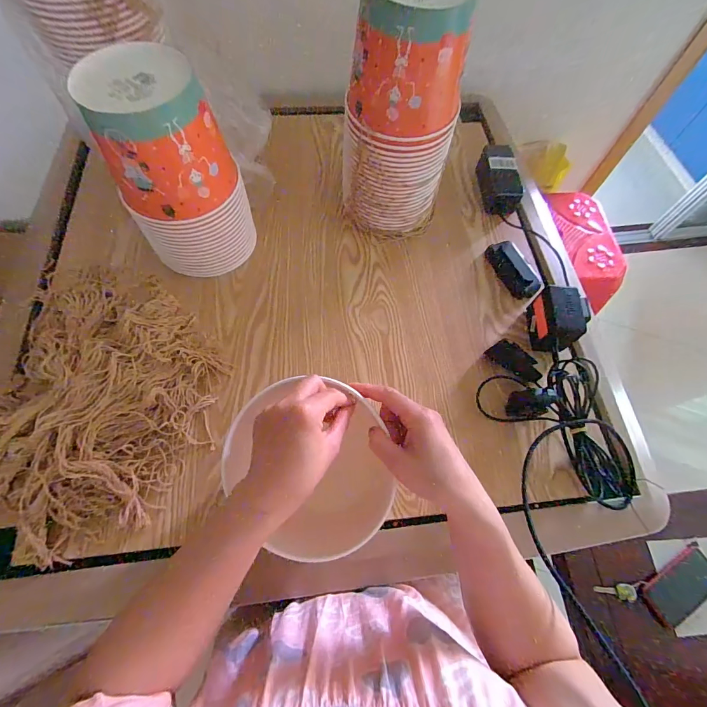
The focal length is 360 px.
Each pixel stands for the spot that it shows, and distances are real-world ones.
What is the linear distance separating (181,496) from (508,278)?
1.913ft

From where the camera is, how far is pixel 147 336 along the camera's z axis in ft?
1.55

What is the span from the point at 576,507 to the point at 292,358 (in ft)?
1.42

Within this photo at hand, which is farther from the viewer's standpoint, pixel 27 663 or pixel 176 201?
pixel 27 663

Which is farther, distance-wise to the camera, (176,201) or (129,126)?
(176,201)

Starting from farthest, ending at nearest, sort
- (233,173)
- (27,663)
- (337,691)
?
(27,663) > (233,173) > (337,691)

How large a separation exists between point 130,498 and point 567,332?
611 mm

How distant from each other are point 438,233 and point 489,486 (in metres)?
0.43

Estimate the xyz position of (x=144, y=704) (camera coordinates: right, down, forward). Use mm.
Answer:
(-149, 249, 256)

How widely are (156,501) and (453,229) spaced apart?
621 millimetres

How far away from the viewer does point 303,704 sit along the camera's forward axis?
0.880ft

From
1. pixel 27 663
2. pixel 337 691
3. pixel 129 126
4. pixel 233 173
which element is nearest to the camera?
pixel 337 691

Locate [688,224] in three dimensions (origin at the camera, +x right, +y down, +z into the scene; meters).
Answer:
(1.529, -0.591, 1.643)

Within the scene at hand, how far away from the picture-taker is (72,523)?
0.42 m

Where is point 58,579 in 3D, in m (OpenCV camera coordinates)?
(-0.504, 0.387, 0.616)

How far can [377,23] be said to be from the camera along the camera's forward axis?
40.3 cm

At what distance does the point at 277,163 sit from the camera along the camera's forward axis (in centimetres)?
68.7

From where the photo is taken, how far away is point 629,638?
687 millimetres

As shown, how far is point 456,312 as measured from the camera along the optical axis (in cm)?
57.9

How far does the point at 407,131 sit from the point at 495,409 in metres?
0.40

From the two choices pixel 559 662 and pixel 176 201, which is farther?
pixel 176 201

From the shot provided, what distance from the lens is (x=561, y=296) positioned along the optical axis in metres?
0.52

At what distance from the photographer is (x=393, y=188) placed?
1.804 feet
